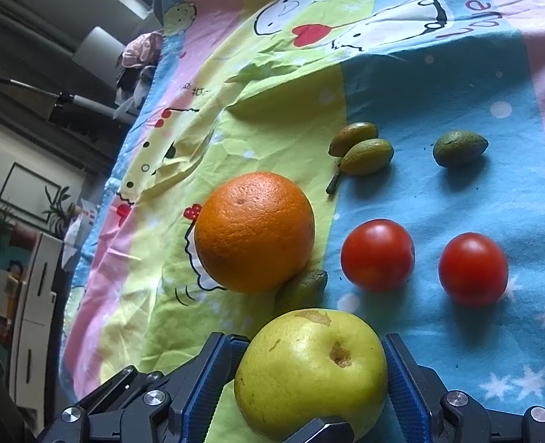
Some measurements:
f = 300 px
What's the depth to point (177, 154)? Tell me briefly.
The distance between the lens and point (177, 154) is 29.9cm.
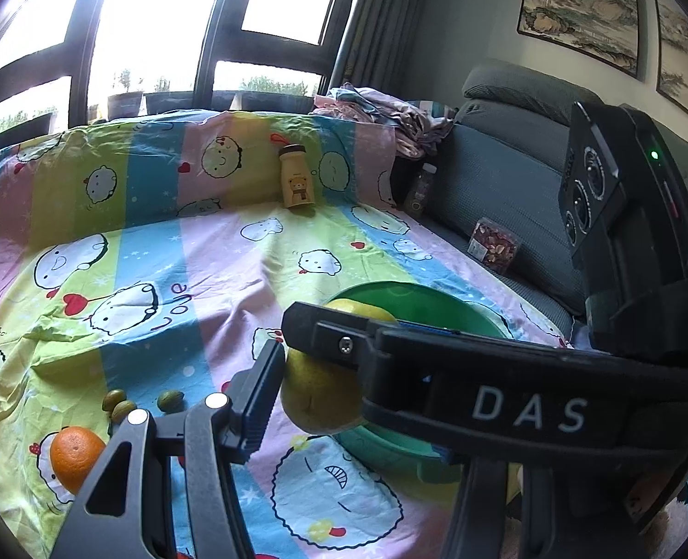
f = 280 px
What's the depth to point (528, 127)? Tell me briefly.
The distance between the lens and point (528, 127) is 69.3cm.
